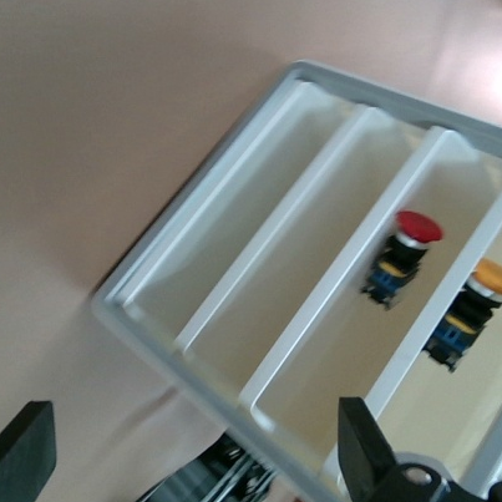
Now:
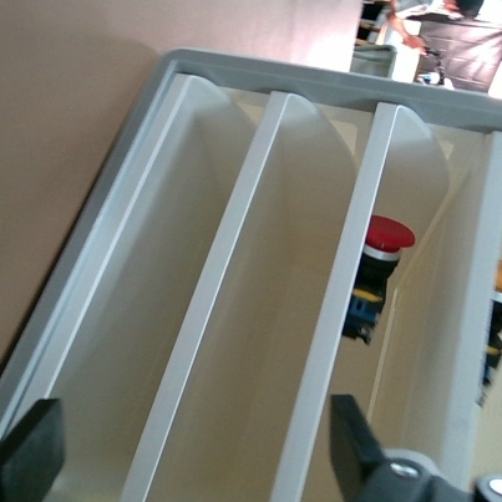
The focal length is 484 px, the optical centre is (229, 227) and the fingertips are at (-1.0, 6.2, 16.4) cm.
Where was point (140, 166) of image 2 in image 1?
[246, 143]
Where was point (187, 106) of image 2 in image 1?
[300, 105]
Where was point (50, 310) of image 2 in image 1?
[165, 223]
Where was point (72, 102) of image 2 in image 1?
[210, 89]
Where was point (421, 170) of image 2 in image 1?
[467, 185]
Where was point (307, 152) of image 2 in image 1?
[385, 155]
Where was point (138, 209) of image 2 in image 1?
[245, 171]
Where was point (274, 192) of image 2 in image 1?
[353, 180]
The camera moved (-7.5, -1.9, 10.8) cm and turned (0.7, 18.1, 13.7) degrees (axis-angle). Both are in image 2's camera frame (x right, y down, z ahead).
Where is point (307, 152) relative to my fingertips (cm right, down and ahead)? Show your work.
In image 1: (385, 155)
Lens distortion: small
Corrected for the turn = (385, 155) rotated by (-0.7, -18.1, -13.7) degrees = (209, 148)
Shift in x = 209 - 307 = -98 px
Pixels from centre = 209 - 229 = -20 px
Depth = (focal length * move right - pixels from centre * move ahead) / shift = (484 * (-7.5) - (-20) * 10.8) / (-98) = (-3630 - (-216)) / (-98) = -3414 / (-98) = 34.8 cm
Right of the camera = (x - centre x) * depth / focal length = (307 - 229) * 34.8 / 484 = 5.6 cm
Down from the camera = (y - centre y) * depth / focal length = (152 - 227) * 34.8 / 484 = -5.4 cm
Offset = (right, down, depth) - fingertips = (5.6, -5.4, 34.8) - (-1.0, 6.2, 16.4) = (6.6, -11.6, 18.4) cm
Between the fingers? no
